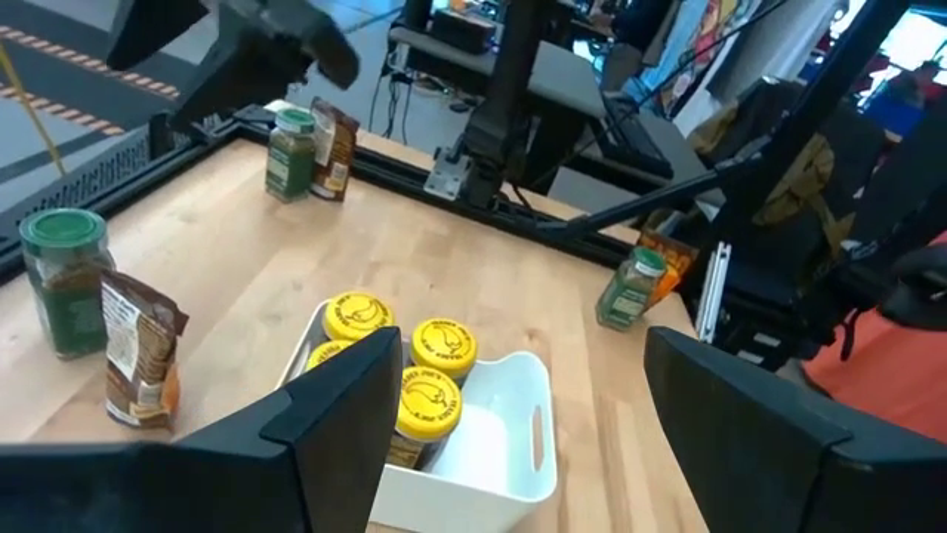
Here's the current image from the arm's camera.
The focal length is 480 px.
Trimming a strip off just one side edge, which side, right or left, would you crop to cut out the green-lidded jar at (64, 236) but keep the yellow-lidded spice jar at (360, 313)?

left

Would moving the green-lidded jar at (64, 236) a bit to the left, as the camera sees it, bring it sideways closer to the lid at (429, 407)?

no

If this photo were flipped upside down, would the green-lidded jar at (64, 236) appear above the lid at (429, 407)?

no

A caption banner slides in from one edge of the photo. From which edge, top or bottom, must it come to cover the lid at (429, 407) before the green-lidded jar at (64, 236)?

bottom

